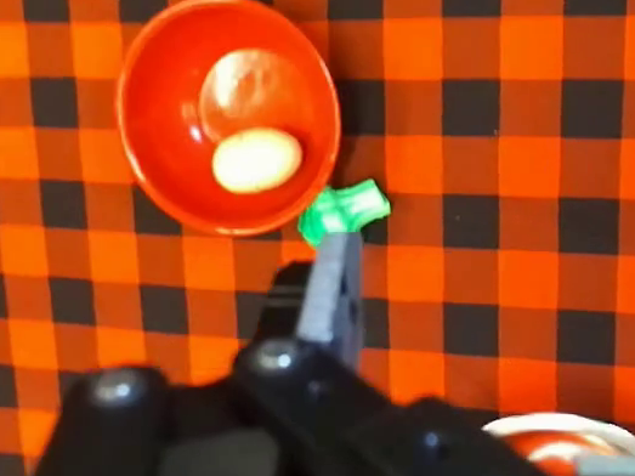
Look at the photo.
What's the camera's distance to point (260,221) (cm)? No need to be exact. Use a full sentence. From the viewpoint of this photo, point (260,221) is 63 centimeters away.
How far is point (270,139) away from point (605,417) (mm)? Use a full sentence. The Euclidean distance from point (270,139) to point (605,417) measures 306 millimeters.
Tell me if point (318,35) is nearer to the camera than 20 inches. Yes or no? No.
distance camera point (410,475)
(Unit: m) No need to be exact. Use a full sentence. In camera coordinates, point (410,475) has a depth of 0.09 meters.
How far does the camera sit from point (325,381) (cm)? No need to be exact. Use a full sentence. Measured from the camera, point (325,381) is 11 centimeters away.
